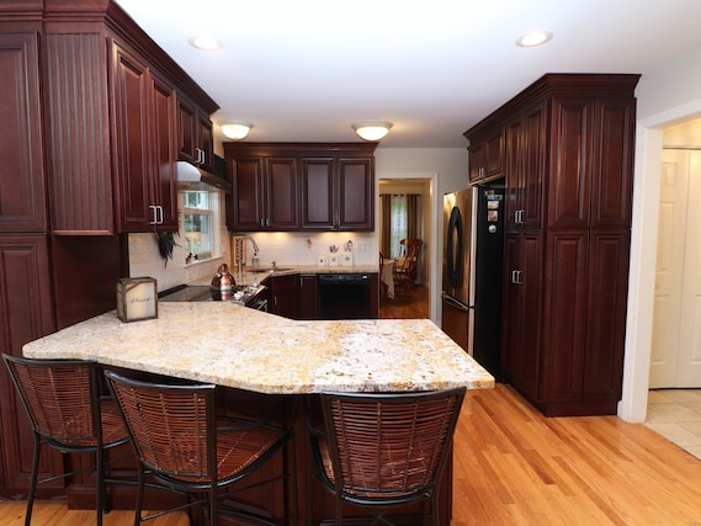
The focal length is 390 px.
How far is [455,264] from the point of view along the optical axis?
4.07m

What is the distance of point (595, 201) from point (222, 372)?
9.22 ft

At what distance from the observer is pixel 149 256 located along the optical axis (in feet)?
9.32

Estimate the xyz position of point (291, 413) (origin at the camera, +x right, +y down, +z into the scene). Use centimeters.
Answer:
(-23, 59, 154)

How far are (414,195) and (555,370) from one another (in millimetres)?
6833

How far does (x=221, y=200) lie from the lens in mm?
4650

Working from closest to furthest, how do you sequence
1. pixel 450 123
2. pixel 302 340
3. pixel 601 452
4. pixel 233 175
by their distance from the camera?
pixel 302 340 → pixel 601 452 → pixel 450 123 → pixel 233 175

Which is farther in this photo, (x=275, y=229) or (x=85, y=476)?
(x=275, y=229)

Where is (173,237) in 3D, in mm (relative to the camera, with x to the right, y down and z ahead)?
(-1476, -215, 3218)

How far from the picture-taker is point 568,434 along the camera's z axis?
9.07ft

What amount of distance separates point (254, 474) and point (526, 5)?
242 centimetres

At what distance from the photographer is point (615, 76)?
278 cm

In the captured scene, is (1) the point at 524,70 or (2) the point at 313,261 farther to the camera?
(2) the point at 313,261

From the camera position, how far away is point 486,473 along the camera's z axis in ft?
7.59

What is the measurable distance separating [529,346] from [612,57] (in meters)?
2.06

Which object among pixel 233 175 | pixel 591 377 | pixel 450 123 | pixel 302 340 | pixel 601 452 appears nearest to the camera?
pixel 302 340

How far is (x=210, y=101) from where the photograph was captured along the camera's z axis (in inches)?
121

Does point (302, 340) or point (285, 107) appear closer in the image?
point (302, 340)

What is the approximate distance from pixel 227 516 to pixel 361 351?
96 centimetres

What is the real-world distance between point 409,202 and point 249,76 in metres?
7.05

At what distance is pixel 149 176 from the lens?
7.07 feet

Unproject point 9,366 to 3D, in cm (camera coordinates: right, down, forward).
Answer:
(-130, 39, 146)

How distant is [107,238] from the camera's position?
223 cm
